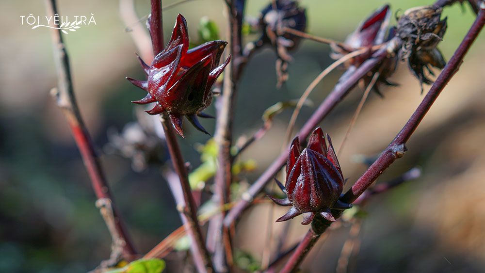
the pointed sepal at (333, 156) depth: 10.8 inches
the dried brown calyx at (421, 40) depth: 12.2 inches
the thin twig at (310, 128) depth: 13.4 inches
point (173, 110) depth: 10.5 inches
point (142, 127) depth: 17.8 inches
point (323, 201) depth: 10.6 inches
